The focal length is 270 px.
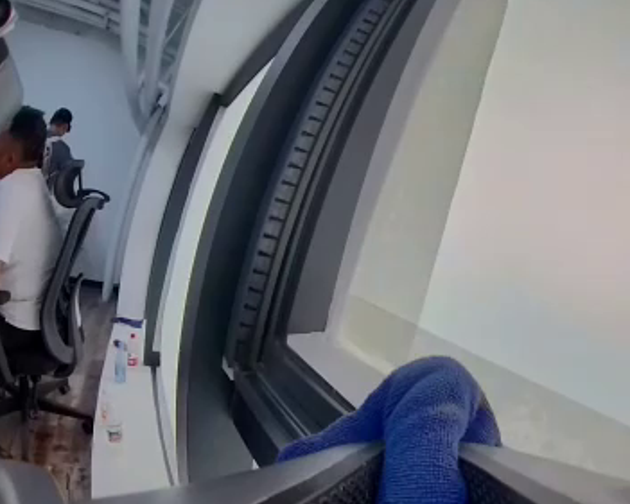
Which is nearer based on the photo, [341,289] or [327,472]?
[327,472]

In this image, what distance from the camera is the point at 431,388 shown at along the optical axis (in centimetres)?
8.4

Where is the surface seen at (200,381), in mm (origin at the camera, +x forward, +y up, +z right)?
(242, -111, -113)

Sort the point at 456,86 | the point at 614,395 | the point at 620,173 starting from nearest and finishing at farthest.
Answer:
the point at 614,395 < the point at 620,173 < the point at 456,86

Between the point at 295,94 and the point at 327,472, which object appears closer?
the point at 327,472

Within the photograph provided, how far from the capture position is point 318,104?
0.235 metres

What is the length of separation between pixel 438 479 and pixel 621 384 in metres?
0.108

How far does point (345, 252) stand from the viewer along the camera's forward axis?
24.7 cm

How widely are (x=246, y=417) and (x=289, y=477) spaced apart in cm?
18.0

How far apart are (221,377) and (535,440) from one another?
0.261 metres

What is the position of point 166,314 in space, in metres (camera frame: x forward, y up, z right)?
(1.654, -0.333, -0.915)

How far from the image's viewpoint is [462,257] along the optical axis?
0.164m

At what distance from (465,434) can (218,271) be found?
0.222 meters

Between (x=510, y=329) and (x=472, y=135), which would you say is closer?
(x=510, y=329)

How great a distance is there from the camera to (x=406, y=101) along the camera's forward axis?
0.822ft

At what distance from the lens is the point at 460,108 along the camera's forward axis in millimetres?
203

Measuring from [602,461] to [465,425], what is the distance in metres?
0.090

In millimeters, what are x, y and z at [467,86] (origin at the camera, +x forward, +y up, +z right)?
(204, 153, 118)

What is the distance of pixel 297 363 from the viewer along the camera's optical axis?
0.198 meters

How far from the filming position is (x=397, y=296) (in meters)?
0.202

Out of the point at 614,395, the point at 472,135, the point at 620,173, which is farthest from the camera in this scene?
the point at 472,135

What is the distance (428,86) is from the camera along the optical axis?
245 mm
